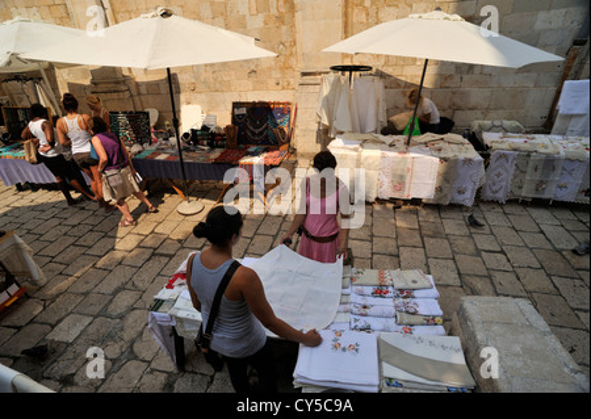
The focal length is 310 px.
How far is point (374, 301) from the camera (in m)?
2.660
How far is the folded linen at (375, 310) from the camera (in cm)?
256.1
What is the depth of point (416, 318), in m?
2.447
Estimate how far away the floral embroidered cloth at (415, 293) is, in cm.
269.7
